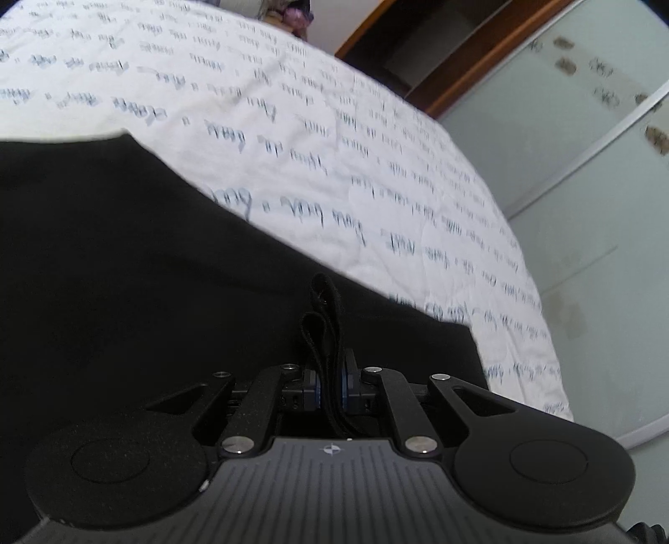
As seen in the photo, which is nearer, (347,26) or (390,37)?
(347,26)

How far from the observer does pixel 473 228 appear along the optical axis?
1.395 ft

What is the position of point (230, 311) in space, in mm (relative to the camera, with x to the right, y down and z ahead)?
(-50, 16, 151)

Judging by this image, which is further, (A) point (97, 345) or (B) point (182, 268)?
(B) point (182, 268)

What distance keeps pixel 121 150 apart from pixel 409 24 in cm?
369.0

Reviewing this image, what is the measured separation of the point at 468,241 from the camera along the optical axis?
0.39 meters

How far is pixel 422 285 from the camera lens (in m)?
0.27

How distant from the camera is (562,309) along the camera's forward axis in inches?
25.05

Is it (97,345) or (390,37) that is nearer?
(97,345)

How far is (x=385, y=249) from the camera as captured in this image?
0.26 meters

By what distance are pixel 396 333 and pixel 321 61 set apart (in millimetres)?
474

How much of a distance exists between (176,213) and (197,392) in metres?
0.11

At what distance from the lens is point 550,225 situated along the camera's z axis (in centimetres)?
71.9

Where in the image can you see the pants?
(126, 272)

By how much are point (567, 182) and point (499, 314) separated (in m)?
0.68

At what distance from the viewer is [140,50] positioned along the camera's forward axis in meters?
0.20

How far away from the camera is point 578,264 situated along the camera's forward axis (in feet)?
2.03

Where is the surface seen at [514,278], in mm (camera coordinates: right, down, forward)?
(300, -2, 440)
